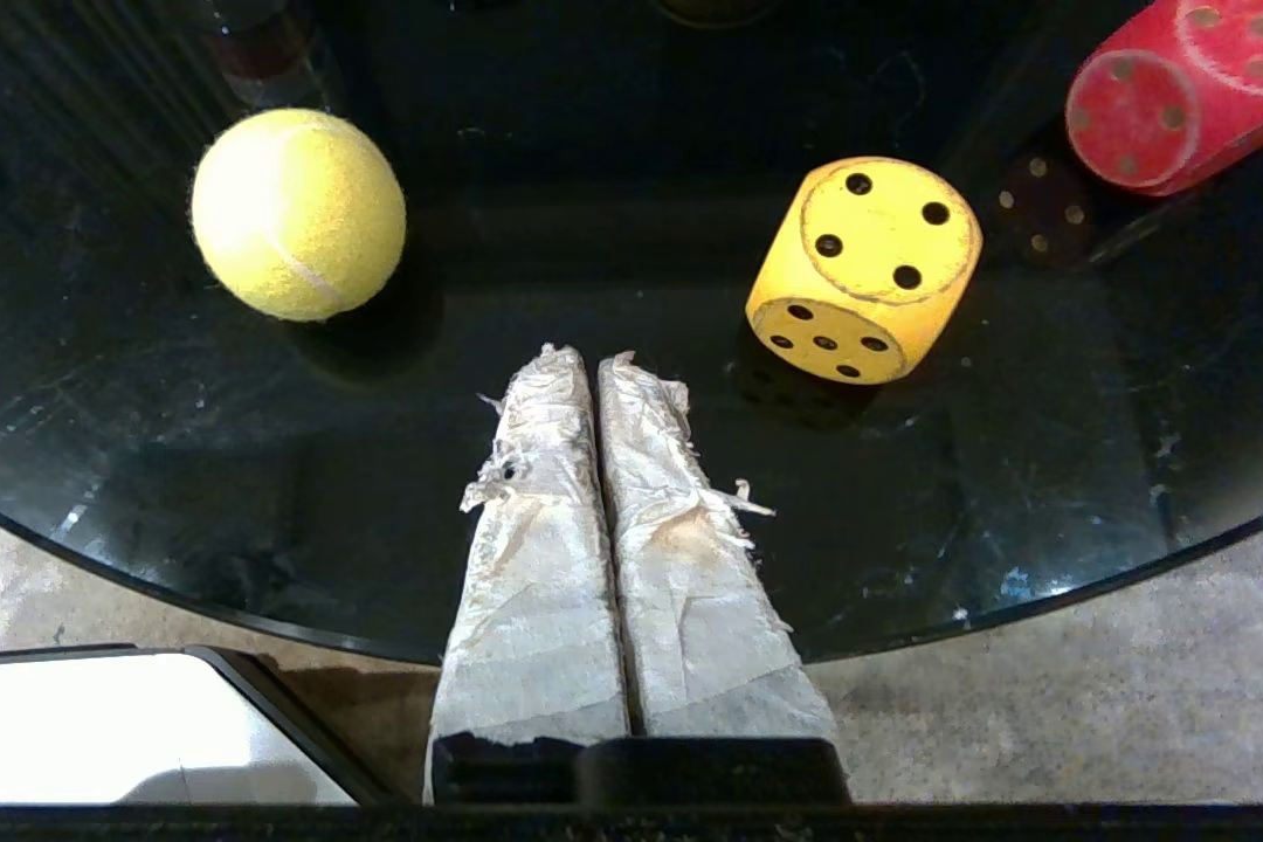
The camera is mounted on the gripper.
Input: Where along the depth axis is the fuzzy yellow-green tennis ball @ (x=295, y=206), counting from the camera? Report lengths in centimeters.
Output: Roughly 21.2 centimeters.
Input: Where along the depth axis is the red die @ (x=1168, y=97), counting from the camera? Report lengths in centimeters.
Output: Roughly 21.9 centimeters.
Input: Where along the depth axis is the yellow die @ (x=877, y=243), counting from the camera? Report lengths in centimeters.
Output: Roughly 19.4 centimeters.
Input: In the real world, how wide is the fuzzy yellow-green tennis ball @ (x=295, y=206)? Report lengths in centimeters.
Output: I'd put it at 6.3 centimeters.
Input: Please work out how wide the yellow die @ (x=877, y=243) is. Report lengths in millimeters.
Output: Around 49 millimeters, I'd say.
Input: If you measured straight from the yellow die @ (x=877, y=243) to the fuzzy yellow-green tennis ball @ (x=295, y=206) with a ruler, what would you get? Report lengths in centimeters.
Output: About 15.9 centimeters apart.
